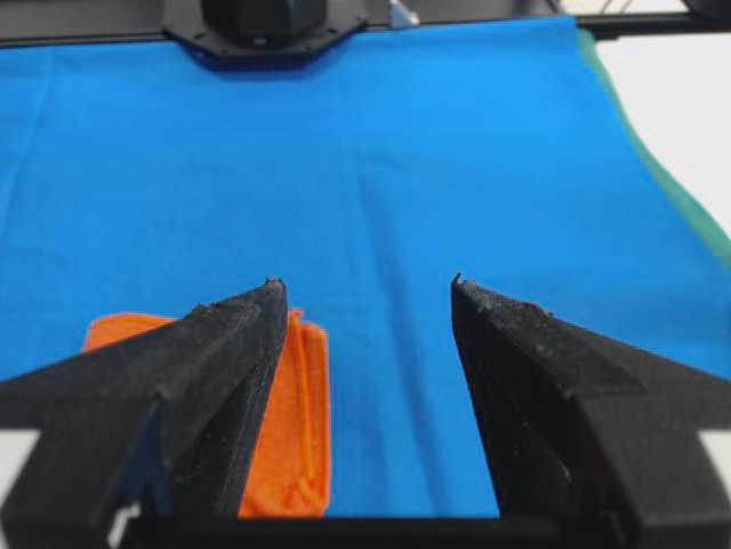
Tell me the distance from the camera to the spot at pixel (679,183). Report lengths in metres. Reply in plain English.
The range from the camera to the spot at pixel (679,183) is 0.60 m.

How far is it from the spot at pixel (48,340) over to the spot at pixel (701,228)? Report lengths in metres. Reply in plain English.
Taking depth into account, the spot at pixel (48,340) and the spot at pixel (701,228) are 0.48 m apart.

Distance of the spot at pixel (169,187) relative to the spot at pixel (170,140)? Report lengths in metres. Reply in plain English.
Measured point to point, the spot at pixel (170,140) and the spot at pixel (169,187) are 0.06 m apart.

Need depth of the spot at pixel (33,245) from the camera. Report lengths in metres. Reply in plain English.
Relative to the camera, the spot at pixel (33,245) sits at a depth of 0.54 m.

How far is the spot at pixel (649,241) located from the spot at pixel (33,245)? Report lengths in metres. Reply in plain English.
The spot at pixel (33,245) lies at a distance from the spot at pixel (649,241) of about 0.46 m.

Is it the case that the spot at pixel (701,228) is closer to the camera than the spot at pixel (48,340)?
no

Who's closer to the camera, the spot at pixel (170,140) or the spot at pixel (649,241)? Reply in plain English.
Measured from the camera, the closer of the spot at pixel (170,140) and the spot at pixel (649,241) is the spot at pixel (649,241).

